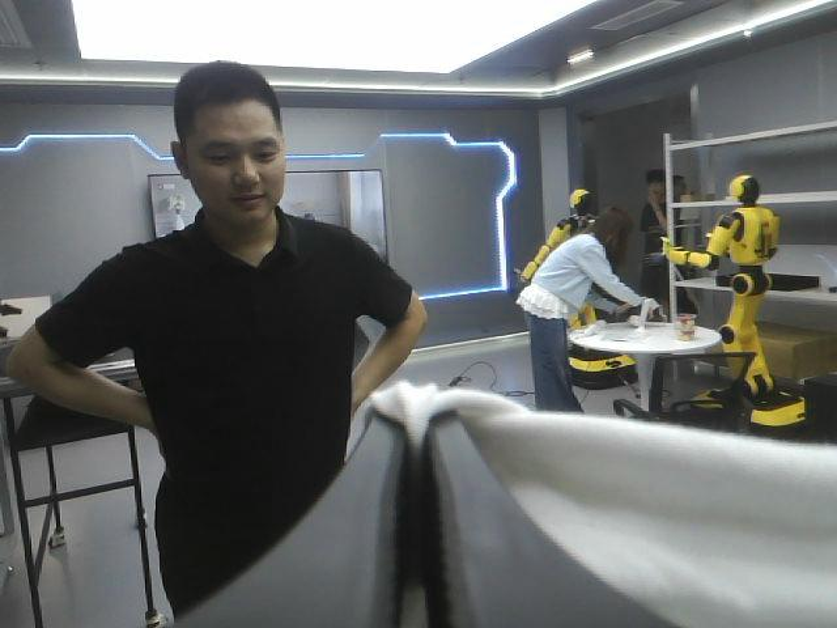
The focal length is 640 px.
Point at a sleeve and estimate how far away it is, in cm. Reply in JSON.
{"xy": [88, 323], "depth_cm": 88.0}
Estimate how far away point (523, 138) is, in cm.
588.3
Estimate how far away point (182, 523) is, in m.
1.016
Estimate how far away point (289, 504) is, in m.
1.022
